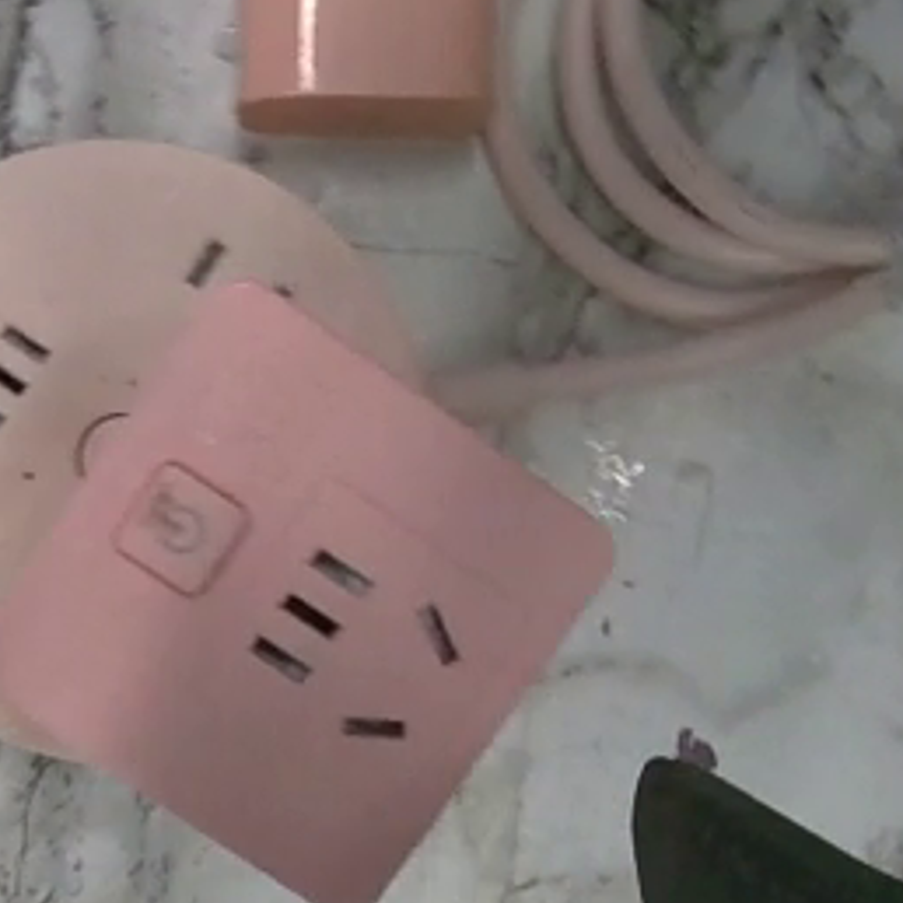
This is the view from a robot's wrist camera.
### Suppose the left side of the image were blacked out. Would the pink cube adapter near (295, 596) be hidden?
yes

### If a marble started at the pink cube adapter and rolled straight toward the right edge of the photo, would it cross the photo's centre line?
yes

